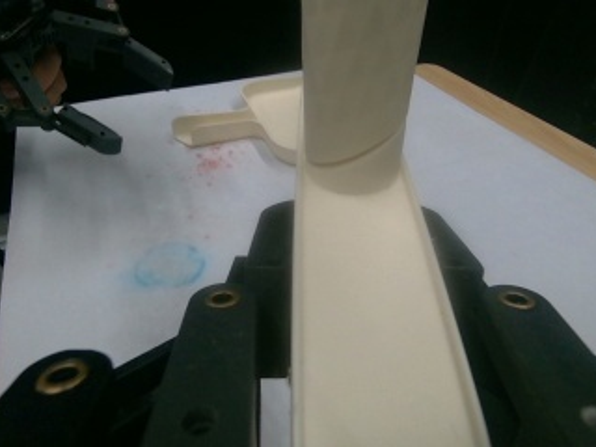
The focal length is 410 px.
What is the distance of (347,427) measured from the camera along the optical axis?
0.06m

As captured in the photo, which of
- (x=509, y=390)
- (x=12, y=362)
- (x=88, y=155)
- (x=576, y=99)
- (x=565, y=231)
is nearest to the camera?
(x=509, y=390)

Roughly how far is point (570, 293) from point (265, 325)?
0.915ft

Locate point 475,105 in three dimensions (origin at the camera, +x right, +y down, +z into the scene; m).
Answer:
(0.235, -0.156, 0.522)

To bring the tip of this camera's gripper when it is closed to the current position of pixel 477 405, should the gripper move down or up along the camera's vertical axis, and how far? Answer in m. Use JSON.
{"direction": "down", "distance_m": 0.021}

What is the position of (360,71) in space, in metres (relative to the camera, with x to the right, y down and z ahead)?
(0.012, -0.029, 0.077)

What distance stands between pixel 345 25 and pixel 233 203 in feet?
0.92

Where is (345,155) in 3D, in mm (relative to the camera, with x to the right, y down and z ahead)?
(11, -16, 92)

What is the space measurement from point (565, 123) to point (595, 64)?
0.718ft

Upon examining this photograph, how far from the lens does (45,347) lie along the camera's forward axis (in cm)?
24.0

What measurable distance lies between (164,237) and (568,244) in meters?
0.32

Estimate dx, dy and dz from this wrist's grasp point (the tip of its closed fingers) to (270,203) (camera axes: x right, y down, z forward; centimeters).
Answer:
(-3.6, -2.3, 23.1)

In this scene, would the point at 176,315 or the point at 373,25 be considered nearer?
the point at 373,25

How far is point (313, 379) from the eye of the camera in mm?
67

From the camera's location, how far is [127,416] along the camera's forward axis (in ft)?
0.21

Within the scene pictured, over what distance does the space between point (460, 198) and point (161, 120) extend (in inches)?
12.73

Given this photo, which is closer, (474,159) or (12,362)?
(12,362)

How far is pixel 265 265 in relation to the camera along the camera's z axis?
83mm

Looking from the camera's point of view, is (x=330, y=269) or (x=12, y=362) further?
(x=12, y=362)

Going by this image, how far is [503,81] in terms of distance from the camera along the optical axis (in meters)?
1.39

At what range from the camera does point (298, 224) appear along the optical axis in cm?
8.9

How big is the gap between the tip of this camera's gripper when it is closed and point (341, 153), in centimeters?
3.0

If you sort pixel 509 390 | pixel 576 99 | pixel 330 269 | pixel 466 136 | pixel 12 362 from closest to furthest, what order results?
1. pixel 509 390
2. pixel 330 269
3. pixel 12 362
4. pixel 466 136
5. pixel 576 99

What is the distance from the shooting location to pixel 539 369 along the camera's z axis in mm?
54

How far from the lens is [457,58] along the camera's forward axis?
1.37 metres

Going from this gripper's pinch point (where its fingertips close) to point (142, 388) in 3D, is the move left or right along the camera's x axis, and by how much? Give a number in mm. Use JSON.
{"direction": "left", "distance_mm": 39}

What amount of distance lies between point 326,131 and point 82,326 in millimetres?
228
